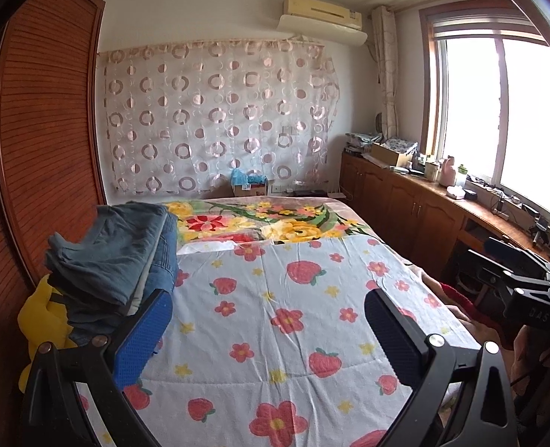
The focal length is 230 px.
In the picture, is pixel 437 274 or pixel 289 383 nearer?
pixel 289 383

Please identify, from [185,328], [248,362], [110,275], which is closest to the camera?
[110,275]

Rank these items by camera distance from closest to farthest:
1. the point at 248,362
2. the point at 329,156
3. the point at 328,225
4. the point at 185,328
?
the point at 248,362 → the point at 185,328 → the point at 328,225 → the point at 329,156

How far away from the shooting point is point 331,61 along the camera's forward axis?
1.851m

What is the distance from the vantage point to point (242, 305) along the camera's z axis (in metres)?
0.379

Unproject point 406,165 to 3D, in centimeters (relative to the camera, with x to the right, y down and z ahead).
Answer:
(114.5, -50.6, 174.0)

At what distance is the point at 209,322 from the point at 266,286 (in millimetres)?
132

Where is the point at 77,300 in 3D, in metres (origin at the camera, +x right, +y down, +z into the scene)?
(-0.282, 0.108, 0.229)

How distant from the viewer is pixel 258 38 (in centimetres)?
162.5

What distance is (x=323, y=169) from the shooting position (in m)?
2.317

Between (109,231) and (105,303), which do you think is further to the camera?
(109,231)

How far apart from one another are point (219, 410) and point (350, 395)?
168mm

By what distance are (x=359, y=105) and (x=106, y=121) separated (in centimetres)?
249.5

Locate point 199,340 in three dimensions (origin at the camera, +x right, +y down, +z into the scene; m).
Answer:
(-0.113, 0.175, 0.303)

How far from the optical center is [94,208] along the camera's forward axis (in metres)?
0.936

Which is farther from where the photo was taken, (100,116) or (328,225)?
(100,116)

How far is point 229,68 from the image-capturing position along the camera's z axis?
1703 millimetres

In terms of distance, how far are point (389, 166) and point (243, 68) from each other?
1.537 meters

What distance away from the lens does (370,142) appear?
6.460 feet

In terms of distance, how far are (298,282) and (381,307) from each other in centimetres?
35.7

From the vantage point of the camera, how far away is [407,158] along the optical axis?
5.668 ft

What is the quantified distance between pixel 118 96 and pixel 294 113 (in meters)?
1.659

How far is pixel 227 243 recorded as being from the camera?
911 millimetres
